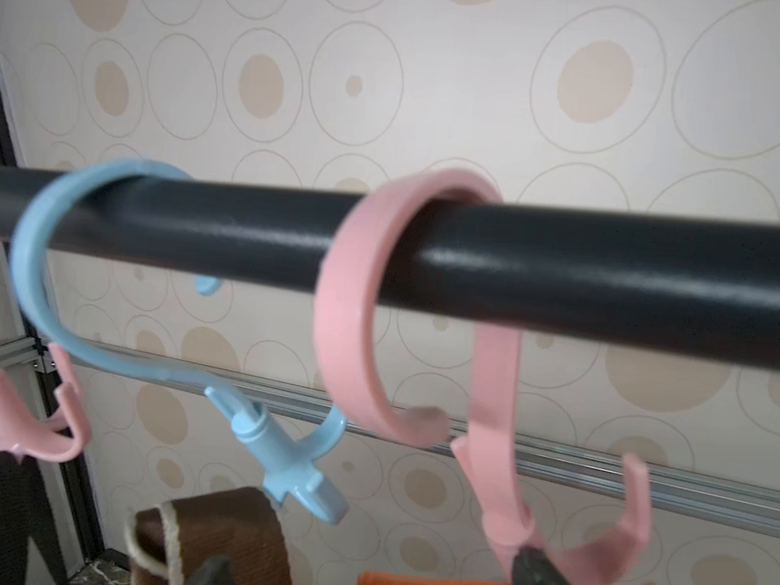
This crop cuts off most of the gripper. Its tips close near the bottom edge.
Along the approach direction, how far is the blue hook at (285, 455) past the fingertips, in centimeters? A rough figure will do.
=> Approximately 5 cm.
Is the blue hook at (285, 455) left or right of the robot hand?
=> It's left for the blue hook at (285, 455).
